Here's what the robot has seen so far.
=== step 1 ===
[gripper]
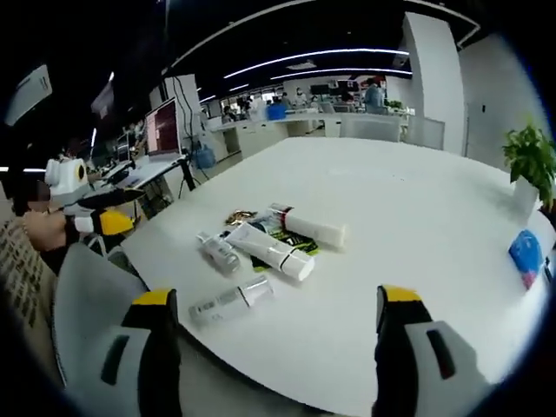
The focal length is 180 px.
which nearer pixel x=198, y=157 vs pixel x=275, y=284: pixel x=275, y=284
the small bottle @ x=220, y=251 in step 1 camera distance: 30 centimeters
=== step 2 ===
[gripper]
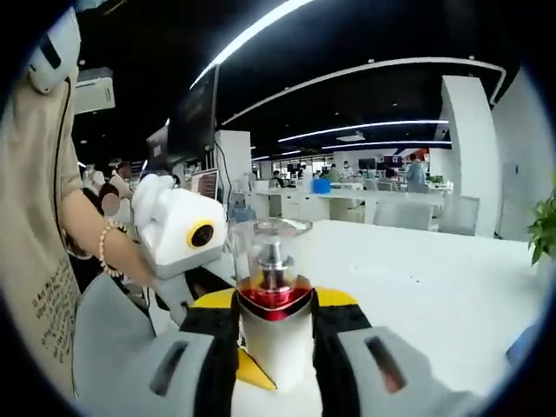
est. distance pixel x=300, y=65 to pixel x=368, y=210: 230 centimeters
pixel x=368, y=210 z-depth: 218 centimeters
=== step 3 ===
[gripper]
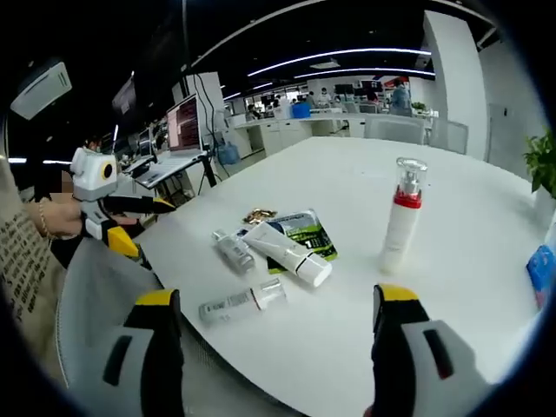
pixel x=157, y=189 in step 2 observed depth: 13 centimeters
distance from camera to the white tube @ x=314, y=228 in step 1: 32 centimeters
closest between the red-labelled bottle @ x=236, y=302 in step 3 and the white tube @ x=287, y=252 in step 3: the red-labelled bottle
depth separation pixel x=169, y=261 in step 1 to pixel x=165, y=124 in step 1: 24 centimeters
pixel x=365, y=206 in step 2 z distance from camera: 221 centimeters
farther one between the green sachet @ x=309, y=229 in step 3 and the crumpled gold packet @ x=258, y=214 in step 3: the crumpled gold packet
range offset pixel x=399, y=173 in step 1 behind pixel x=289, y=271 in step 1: 25 centimeters
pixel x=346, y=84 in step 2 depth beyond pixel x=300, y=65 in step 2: 41 centimeters
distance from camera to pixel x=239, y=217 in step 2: 383 centimeters
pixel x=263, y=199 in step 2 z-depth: 404 centimeters
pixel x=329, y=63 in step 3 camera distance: 400 centimeters
